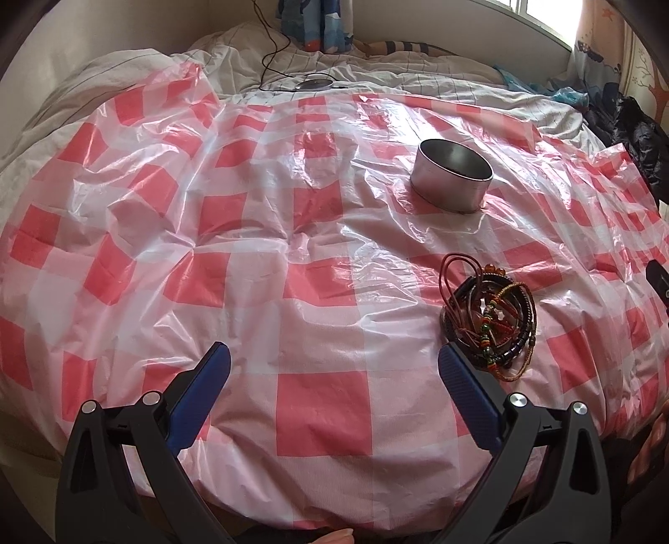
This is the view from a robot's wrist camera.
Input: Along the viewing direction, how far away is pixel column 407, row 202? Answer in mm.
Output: around 272 mm
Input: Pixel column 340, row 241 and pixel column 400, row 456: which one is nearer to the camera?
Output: pixel column 400, row 456
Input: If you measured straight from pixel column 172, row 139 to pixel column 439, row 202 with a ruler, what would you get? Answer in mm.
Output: around 350 mm
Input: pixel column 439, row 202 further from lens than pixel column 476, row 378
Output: yes
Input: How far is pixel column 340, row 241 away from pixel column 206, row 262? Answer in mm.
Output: around 126 mm
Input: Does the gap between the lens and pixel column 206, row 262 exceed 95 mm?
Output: yes
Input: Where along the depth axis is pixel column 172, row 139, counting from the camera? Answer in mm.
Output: around 263 mm
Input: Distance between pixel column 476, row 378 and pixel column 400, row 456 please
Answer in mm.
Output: around 85 mm
